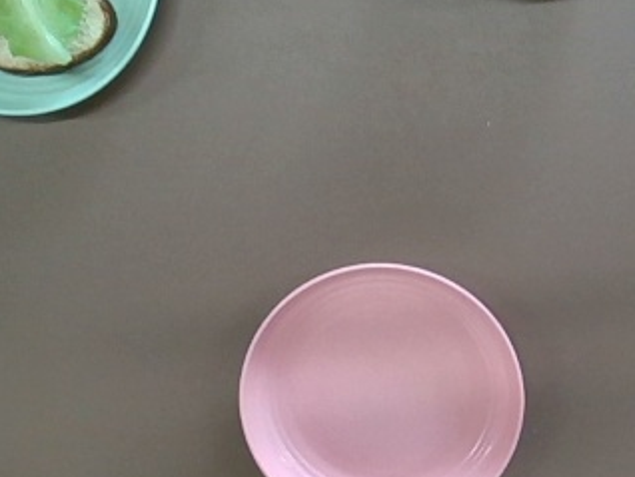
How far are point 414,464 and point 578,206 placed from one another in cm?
21.9

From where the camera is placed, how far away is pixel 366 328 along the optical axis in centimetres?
54.5

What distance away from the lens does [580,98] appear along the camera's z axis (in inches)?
20.12

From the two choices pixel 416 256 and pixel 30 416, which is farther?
pixel 30 416

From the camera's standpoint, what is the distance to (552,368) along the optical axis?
1.754 ft

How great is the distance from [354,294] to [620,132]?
212mm

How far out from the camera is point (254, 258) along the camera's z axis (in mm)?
553

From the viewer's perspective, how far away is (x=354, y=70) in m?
0.529

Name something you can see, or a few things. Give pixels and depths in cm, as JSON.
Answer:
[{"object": "pink plate", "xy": [382, 398], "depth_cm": 55.0}]

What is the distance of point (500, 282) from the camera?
533 mm

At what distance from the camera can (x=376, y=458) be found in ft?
1.823

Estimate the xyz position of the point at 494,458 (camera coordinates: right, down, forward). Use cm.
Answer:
(12.5, 15.5, 52.7)

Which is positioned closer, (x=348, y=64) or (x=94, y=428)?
(x=348, y=64)

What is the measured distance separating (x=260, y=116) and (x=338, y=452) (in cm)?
24.4

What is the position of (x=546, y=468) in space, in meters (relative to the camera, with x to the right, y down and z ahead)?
(0.168, 0.169, 0.543)

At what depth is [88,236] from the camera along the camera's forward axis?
22.30 inches

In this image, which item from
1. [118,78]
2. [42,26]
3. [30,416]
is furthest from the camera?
[30,416]

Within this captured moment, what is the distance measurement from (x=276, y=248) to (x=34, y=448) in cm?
23.7
